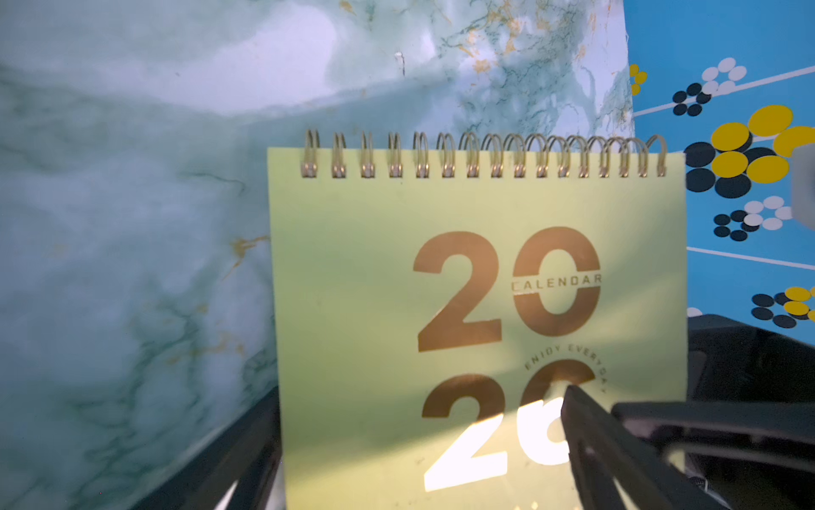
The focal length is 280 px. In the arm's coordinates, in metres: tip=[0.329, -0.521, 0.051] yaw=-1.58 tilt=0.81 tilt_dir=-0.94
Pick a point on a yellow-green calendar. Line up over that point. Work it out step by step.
Yellow-green calendar: pixel (353, 273)
Going straight down, the gripper lands at: (421, 400)
Offset right in the image ≈ -0.020 m
Offset up in the image ≈ 0.041 m
Image right, in the arm's axes = (cos(yaw), sin(yaw)) = (cos(-1.58), sin(-1.58)) = (-0.009, -1.000)
Image up, in the arm's axes = (-sin(yaw), cos(yaw)) = (1.000, -0.009)
Move = offset right × image right + offset up × image up = -0.020 × (-0.009, -1.000) + 0.041 × (1.000, -0.009) = (0.041, 0.020) m
Goal = tip + move = (0.329, -0.521) + (0.041, 0.020) = (0.370, -0.501) m
Distance to move = √(0.041² + 0.020²) = 0.046 m
Lined up to begin with (within 0.02 m)? 0.046 ≥ 0.02, so no
